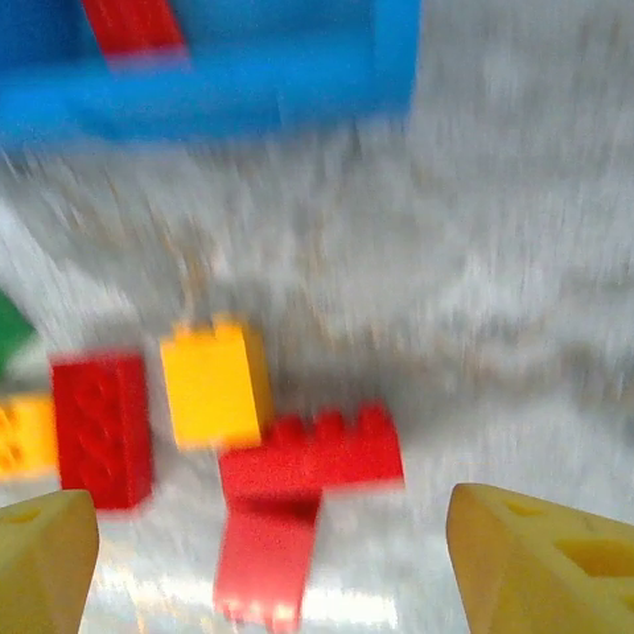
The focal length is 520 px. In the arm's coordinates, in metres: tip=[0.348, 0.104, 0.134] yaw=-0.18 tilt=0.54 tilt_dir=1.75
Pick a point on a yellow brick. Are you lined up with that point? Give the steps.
Yellow brick: at (217, 385)
Going straight down, the gripper lands at: (323, 434)
Error right in the picture: about -0.038 m
Error up in the picture: about 0.017 m
Picture right, in the arm's axes = (cos(yaw), sin(yaw)) = (cos(-0.18), sin(-0.18)) = (0.984, -0.179)
Picture up, in the arm's axes = (-sin(yaw), cos(yaw)) = (0.179, 0.984)
Move = error right * picture right + error up * picture up = -0.038 * (0.984, -0.179) + 0.017 * (0.179, 0.984) = (-0.034, 0.024) m
Target = tip + move = (0.348, 0.104) + (-0.034, 0.024) = (0.314, 0.128) m
Length of the move = sqrt((-0.034)^2 + 0.024^2) = 0.042 m
Lined up (within 0.02 m)? 0.042 >= 0.02, so no
